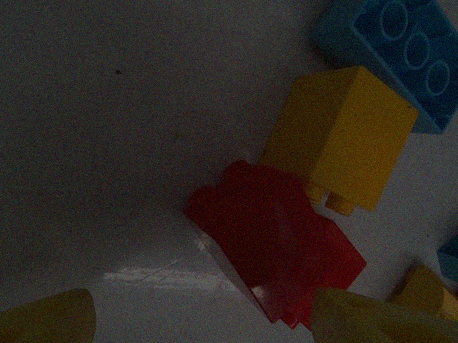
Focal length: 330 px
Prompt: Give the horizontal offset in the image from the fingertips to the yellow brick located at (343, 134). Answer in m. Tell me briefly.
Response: Estimate: 0.044m to the right.

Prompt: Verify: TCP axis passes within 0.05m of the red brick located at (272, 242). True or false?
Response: true

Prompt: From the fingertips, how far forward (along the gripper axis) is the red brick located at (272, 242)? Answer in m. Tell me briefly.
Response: 0.013m more.

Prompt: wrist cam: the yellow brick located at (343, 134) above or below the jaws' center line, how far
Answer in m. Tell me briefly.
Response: 0.042m up.

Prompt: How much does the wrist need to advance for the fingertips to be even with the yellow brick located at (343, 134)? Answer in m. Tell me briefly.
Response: Approximately 0.029m.

